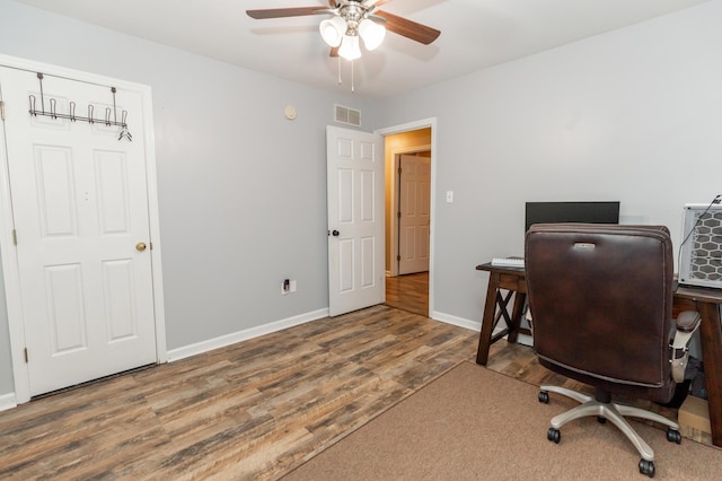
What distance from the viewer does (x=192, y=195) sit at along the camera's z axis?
283 centimetres

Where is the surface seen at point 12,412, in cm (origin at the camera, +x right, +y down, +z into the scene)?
(-212, 105, 210)

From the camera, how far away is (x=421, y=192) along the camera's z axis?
6238mm

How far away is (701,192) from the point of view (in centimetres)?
220

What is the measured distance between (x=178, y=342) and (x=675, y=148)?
3.91 meters

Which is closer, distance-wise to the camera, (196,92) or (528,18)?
(528,18)

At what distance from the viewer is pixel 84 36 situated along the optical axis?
2.31 m

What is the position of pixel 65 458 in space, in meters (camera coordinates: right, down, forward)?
(-1.47, 1.09, 1.71)

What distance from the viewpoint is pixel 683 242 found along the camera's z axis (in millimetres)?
1899

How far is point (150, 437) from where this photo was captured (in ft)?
6.10

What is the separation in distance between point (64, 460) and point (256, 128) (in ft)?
8.63

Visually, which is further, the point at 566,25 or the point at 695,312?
the point at 566,25

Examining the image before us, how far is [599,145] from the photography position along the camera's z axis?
8.47 feet

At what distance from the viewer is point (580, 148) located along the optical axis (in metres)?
2.68

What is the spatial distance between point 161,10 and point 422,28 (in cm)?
166

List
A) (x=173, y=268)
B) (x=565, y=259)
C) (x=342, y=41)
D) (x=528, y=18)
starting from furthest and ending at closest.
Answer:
(x=173, y=268) → (x=528, y=18) → (x=342, y=41) → (x=565, y=259)

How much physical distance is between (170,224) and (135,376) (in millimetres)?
1162

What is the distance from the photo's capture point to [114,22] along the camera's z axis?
2301 mm

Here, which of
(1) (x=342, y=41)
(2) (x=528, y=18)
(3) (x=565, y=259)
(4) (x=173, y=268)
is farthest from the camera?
(4) (x=173, y=268)

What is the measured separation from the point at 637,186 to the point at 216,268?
333 cm

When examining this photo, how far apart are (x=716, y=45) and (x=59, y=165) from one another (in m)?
4.24

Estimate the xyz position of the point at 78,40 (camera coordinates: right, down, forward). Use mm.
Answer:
(-1883, -1334, 2289)

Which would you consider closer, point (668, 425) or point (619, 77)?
point (668, 425)
